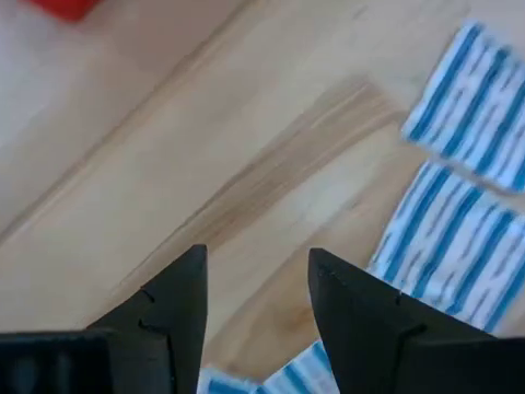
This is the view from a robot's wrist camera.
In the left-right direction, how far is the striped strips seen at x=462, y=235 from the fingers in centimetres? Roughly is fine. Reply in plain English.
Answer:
Approximately 9 cm to the right.
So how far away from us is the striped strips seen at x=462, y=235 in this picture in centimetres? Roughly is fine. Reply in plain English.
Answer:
Maybe 15 cm.
